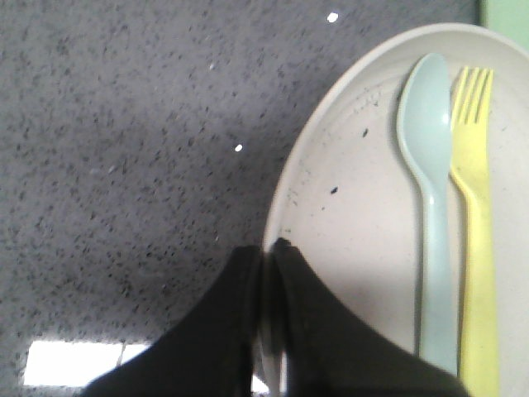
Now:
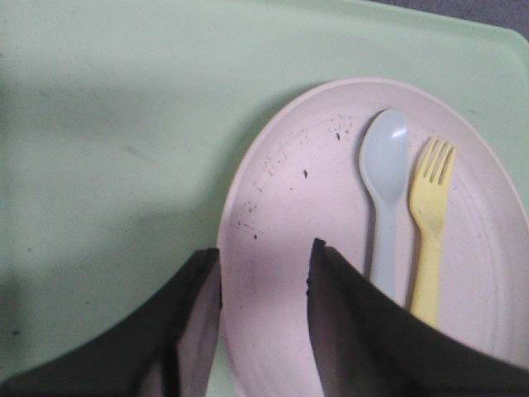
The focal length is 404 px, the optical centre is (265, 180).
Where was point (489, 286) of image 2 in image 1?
out of view
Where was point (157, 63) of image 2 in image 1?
out of view
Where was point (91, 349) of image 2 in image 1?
on the gripper
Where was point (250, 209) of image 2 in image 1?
out of view
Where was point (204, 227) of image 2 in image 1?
out of view
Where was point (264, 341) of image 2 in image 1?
out of view
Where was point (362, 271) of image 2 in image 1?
out of view
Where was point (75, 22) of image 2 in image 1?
out of view
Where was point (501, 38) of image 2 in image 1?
out of view
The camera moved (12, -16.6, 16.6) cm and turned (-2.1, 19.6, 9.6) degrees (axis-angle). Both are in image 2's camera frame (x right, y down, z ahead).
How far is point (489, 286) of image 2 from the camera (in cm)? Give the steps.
In image 1: out of view, so can't triangulate
Estimated depth ≈ 24.2 cm
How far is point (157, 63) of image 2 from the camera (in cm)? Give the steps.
In image 1: out of view, so can't triangulate
Estimated depth ≈ 18.9 cm
